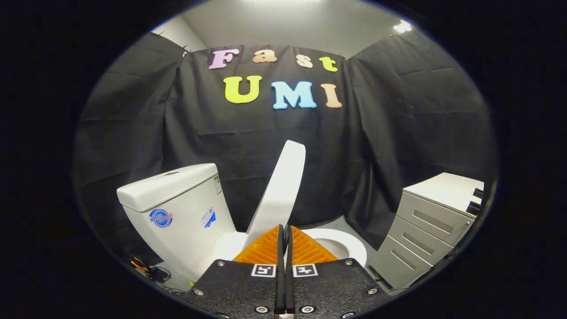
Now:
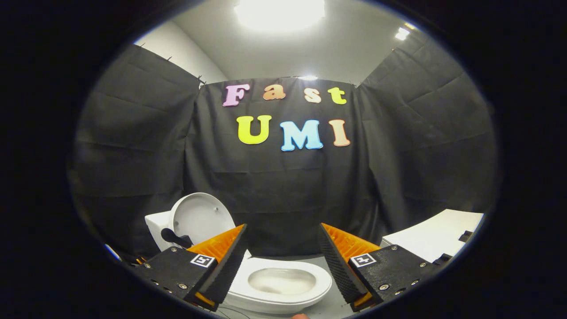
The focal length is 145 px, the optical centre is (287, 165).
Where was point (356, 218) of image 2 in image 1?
[350, 182]
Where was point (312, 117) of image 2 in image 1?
[304, 79]
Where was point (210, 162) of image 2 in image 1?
[193, 124]
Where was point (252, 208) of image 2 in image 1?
[243, 173]
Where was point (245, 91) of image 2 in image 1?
[234, 55]
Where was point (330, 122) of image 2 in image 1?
[322, 85]
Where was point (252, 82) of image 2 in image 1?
[242, 47]
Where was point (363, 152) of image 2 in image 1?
[355, 115]
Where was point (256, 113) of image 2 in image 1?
[245, 74]
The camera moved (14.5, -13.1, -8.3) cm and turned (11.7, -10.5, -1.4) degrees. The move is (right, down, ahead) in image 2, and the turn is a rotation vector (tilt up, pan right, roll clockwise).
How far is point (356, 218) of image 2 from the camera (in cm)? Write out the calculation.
In image 1: (350, 182)
Lens distortion: too large to triangulate
Depth by eye ≈ 109.3 cm
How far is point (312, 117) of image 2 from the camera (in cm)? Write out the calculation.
In image 1: (304, 79)
Lens distortion: too large to triangulate
Depth by eye ≈ 129.1 cm
